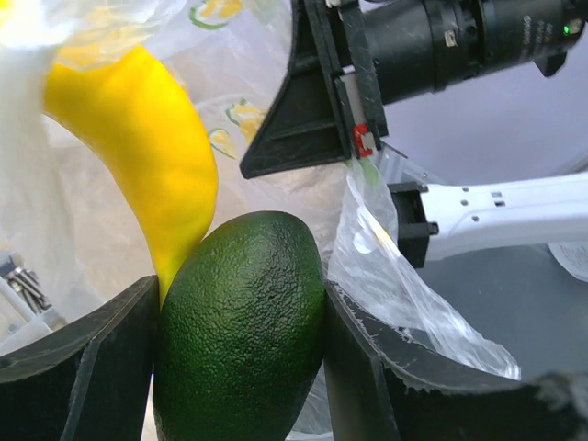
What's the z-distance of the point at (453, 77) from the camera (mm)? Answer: Around 229 millimeters.
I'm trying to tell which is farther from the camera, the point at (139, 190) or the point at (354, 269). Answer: Looks like the point at (354, 269).
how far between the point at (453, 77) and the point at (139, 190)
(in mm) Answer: It's about 188 millimeters.
